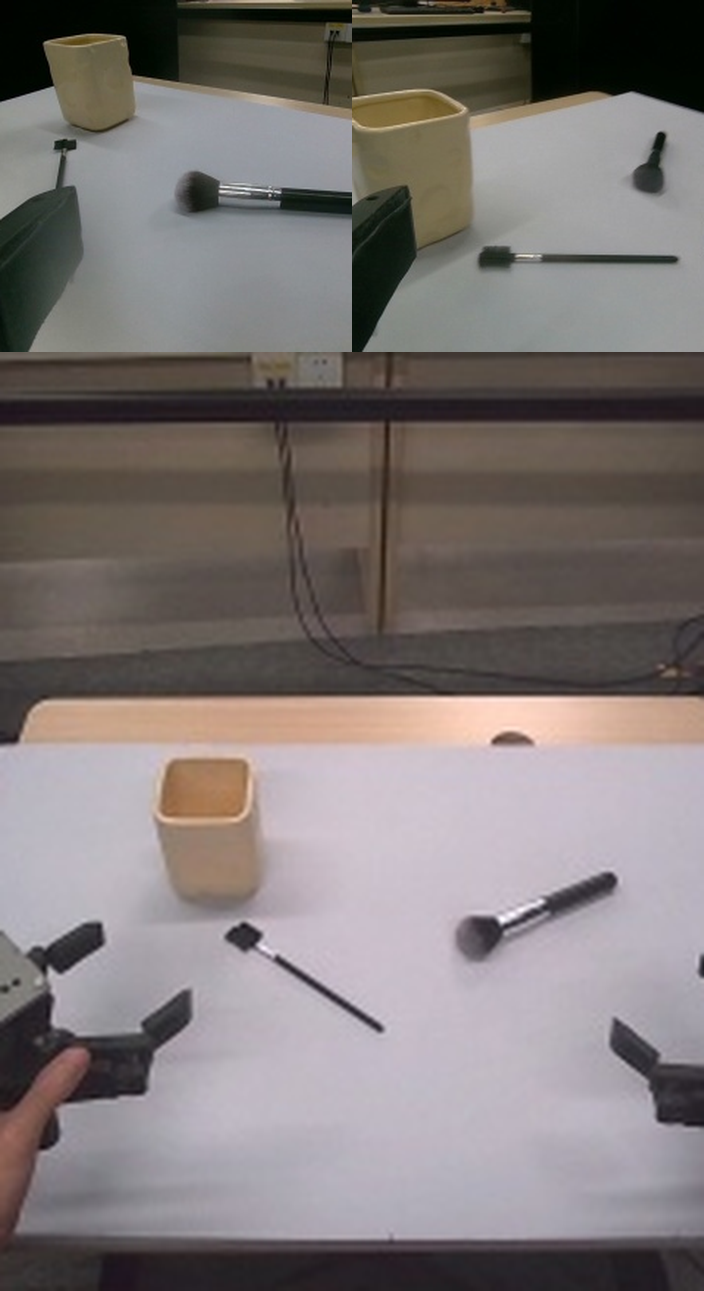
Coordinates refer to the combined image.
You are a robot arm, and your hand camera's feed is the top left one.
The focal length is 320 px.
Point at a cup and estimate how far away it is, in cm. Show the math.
Pixel: (91, 69)
Endpoints: (54, 89), (133, 75)
Apparent span = √((133 - 54)² + (89 - 75)²) = 80 px
Physical span ≈ 10.0 cm
Depth = focal length · physical span / apparent span = 320 · 10.0 / 80 = 40.0 cm
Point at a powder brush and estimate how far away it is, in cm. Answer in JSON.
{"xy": [277, 195], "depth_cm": 25.6}
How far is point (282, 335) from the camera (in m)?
0.17
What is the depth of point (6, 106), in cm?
53.2
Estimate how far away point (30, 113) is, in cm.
49.3
